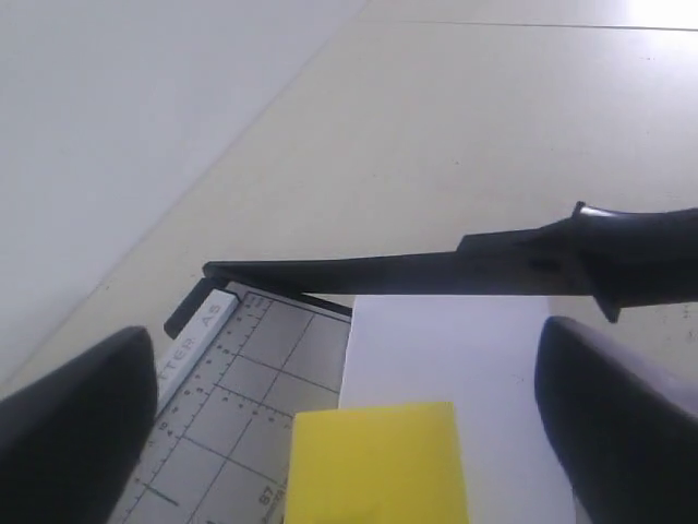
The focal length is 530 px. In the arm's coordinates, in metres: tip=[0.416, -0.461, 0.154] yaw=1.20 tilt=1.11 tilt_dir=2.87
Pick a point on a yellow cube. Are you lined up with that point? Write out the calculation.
Yellow cube: pixel (376, 464)
Where the gripper would land if lowered straight down: (403, 500)
Offset right in the image ≈ -0.009 m
Offset up in the image ≈ 0.013 m
Image right, in the arm's axes = (cos(yaw), sin(yaw)) = (cos(1.20), sin(1.20)) = (0.362, 0.932)
Image up, in the arm's axes = (-sin(yaw), cos(yaw)) = (-0.932, 0.362)
Move = offset right × image right + offset up × image up = -0.009 × (0.362, 0.932) + 0.013 × (-0.932, 0.362) = (-0.015, -0.004) m
Goal = tip + move = (0.416, -0.461) + (-0.015, -0.004) = (0.401, -0.465) m
Distance to move = √((-0.015)² + (-0.004)²) = 0.016 m
Lined up (within 0.02 m)? 0.016 < 0.02, so yes
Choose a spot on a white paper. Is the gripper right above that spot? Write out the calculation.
White paper: pixel (447, 361)
Where the gripper would land if lowered straight down: (403, 500)
Offset right in the image ≈ 0.021 m
Offset up in the image ≈ 0.082 m
Image right, in the arm's axes = (cos(yaw), sin(yaw)) = (cos(1.20), sin(1.20)) = (0.362, 0.932)
Image up, in the arm's axes = (-sin(yaw), cos(yaw)) = (-0.932, 0.362)
Move = offset right × image right + offset up × image up = 0.021 × (0.362, 0.932) + 0.082 × (-0.932, 0.362) = (-0.069, 0.049) m
Goal = tip + move = (0.416, -0.461) + (-0.069, 0.049) = (0.347, -0.412) m
Distance to move = √((-0.069)² + 0.049²) = 0.085 m
Lined up (within 0.02 m)? 0.085 ≥ 0.02, so no
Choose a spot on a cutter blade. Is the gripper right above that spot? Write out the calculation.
Cutter blade: pixel (393, 274)
Where the gripper would land if lowered straight down: (403, 500)
Offset right in the image ≈ 0.001 m
Offset up in the image ≈ 0.108 m
Image right, in the arm's axes = (cos(yaw), sin(yaw)) = (cos(1.20), sin(1.20)) = (0.362, 0.932)
Image up, in the arm's axes = (-sin(yaw), cos(yaw)) = (-0.932, 0.362)
Move = offset right × image right + offset up × image up = 0.001 × (0.362, 0.932) + 0.108 × (-0.932, 0.362) = (-0.100, 0.040) m
Goal = tip + move = (0.416, -0.461) + (-0.100, 0.040) = (0.316, -0.421) m
Distance to move = √((-0.100)² + 0.040²) = 0.108 m
Lined up (within 0.02 m)? 0.108 ≥ 0.02, so no
